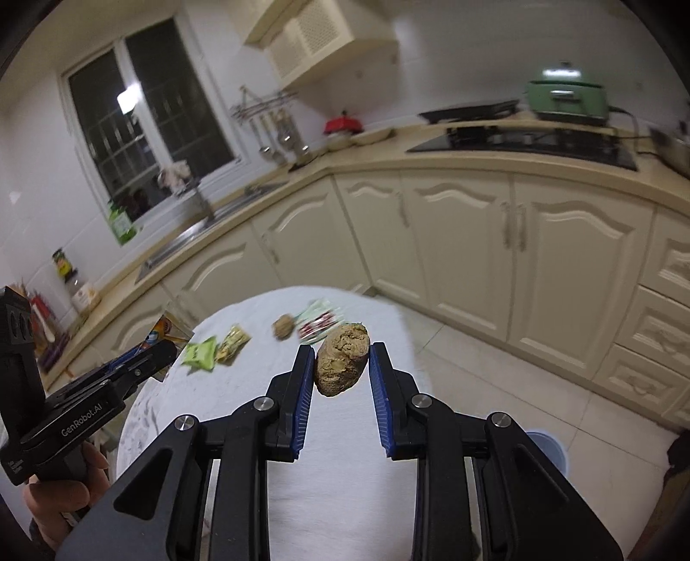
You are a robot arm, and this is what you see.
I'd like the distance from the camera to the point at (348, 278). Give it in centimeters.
137.6 cm.
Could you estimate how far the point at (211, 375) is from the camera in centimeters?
39.6 cm.
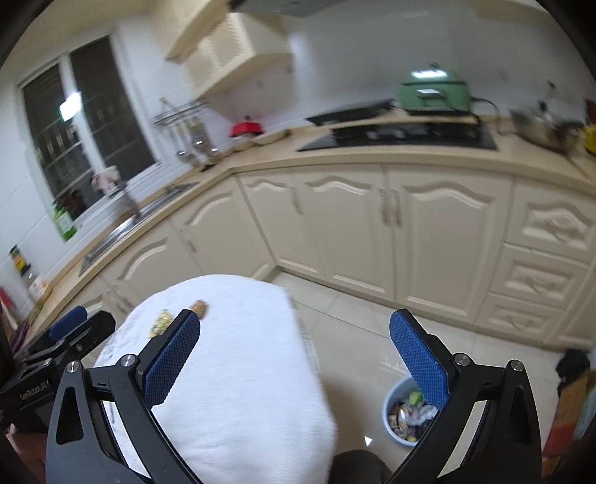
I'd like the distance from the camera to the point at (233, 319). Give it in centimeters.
38.0 cm.
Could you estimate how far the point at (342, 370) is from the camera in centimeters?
90.2 cm.
